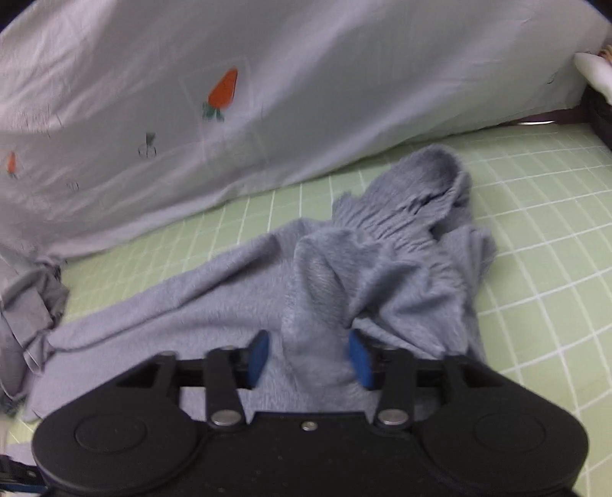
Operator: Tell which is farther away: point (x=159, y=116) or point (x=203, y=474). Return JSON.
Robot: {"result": "point (x=159, y=116)"}
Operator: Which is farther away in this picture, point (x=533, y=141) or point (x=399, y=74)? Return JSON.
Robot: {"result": "point (x=533, y=141)"}
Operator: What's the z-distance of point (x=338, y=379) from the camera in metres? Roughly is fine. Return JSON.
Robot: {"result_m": 0.14}
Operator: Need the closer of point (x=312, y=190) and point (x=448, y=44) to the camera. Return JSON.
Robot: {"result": "point (x=448, y=44)"}
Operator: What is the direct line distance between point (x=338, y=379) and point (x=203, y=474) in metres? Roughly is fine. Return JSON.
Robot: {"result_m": 0.11}
